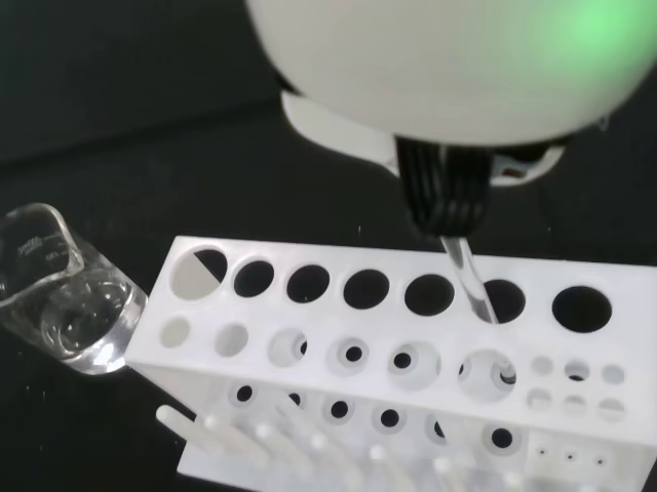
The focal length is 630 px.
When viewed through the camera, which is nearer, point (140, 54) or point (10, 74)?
point (140, 54)

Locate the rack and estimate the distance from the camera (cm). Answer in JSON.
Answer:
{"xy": [195, 363], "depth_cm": 28.5}

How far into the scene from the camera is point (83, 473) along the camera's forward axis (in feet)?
1.23

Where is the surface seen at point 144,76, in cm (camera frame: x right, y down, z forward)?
(-17.0, -15.6, 57.4)

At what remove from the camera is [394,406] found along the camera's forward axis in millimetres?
258

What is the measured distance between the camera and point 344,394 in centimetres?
26.0

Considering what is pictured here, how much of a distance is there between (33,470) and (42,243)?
5.48 inches

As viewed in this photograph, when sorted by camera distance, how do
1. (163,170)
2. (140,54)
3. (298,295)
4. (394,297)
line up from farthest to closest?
(140,54)
(163,170)
(298,295)
(394,297)

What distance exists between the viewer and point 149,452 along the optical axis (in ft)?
1.22

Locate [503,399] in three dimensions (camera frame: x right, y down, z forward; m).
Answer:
(0.065, 0.058, 0.240)

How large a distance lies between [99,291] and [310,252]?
0.510 ft

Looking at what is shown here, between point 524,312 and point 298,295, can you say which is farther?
point 298,295

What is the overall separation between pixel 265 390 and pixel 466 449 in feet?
0.38

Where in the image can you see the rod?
[469, 282]

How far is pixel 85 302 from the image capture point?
0.38 m

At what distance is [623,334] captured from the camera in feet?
0.78

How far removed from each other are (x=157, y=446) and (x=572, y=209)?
11.16 inches

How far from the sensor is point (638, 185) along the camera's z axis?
1.232 ft

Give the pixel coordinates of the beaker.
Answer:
[62, 297]

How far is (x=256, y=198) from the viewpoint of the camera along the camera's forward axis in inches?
17.92
